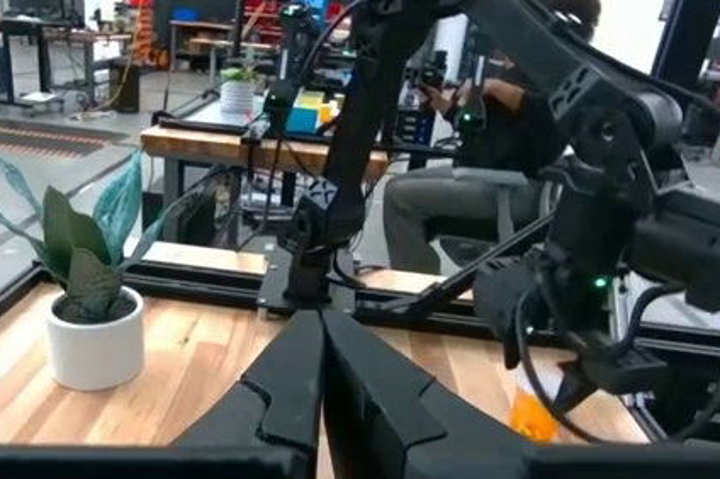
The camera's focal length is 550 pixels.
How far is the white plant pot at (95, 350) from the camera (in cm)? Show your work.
Physical size ~ 9.3 cm
Edge pixels: (48, 338), (143, 338)
Size in pixels = 143 - 48 = 95 px
Distance from the camera = focal length * physical size / size in pixels = 550 * 9.3 / 95 = 53.8 cm
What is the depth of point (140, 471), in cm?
3.4
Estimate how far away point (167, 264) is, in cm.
82.3
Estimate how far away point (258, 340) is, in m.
0.679
